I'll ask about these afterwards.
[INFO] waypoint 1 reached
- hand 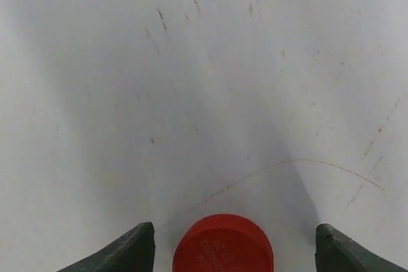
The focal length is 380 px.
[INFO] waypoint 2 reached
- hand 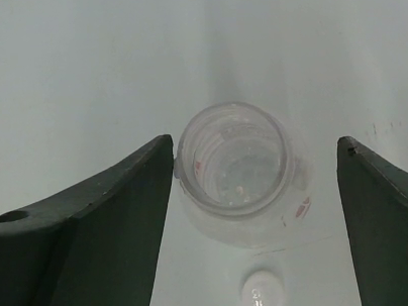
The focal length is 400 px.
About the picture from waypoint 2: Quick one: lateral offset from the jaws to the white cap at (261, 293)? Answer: Right by 0.005 m.
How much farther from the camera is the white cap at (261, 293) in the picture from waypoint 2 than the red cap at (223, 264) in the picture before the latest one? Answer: 0.150 m.
